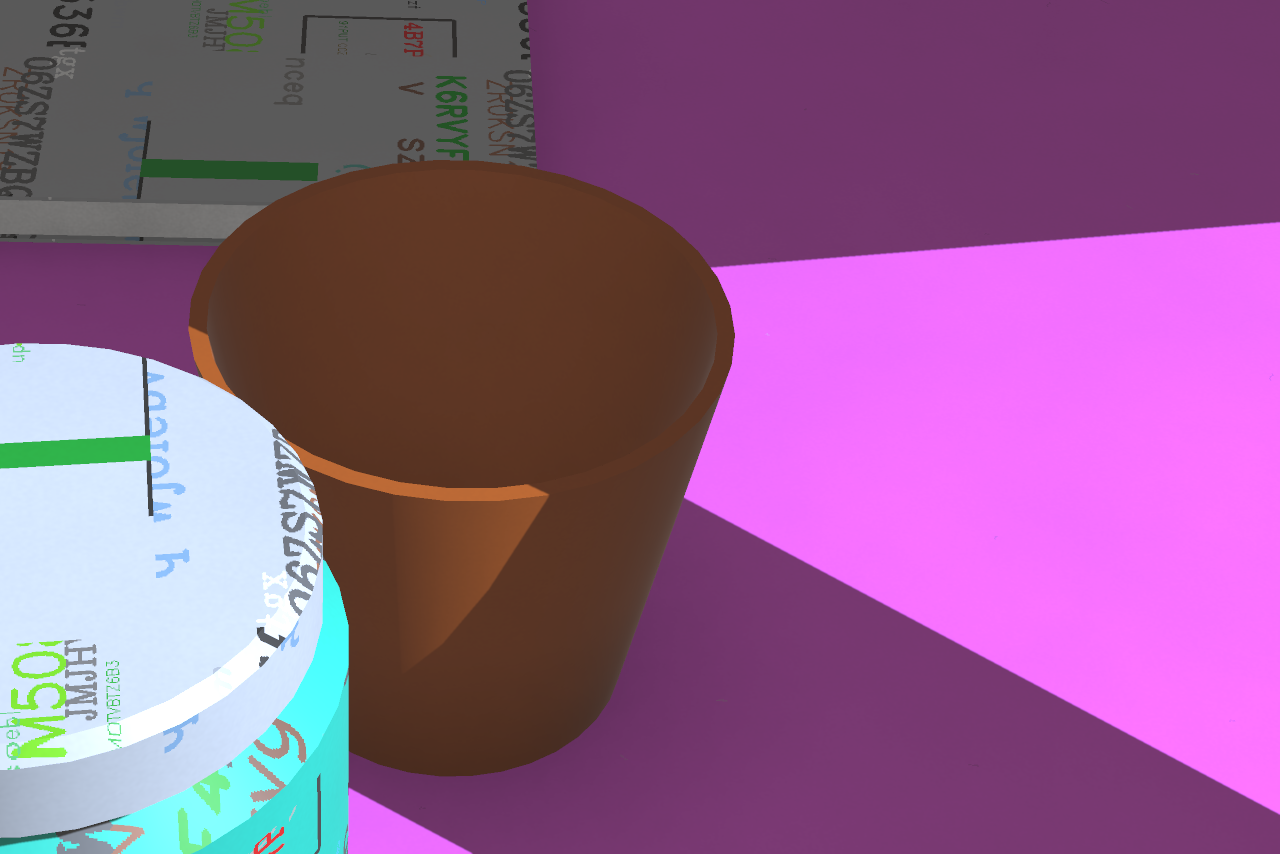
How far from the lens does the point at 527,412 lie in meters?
0.490

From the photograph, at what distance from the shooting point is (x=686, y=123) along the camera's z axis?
625 mm

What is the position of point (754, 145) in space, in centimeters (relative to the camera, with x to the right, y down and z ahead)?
(2.7, -6.8, 62.0)

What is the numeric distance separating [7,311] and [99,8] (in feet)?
0.338

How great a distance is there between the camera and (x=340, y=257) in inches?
18.37

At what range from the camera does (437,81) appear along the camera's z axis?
60.8 centimetres

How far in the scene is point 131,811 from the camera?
11.21 inches

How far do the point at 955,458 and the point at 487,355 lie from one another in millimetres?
110

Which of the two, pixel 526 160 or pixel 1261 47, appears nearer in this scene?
pixel 526 160

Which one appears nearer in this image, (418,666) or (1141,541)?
(418,666)

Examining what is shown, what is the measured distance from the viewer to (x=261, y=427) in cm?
31.6

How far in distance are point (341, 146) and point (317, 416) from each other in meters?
0.124

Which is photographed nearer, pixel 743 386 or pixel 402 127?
pixel 743 386

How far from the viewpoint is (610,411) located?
47.8 cm

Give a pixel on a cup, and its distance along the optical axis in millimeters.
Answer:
[475,389], 490 millimeters

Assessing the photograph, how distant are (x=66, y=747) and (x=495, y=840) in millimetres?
184

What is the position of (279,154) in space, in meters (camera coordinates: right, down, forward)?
(-0.081, -0.061, 0.581)

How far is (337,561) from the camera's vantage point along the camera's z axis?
419 mm
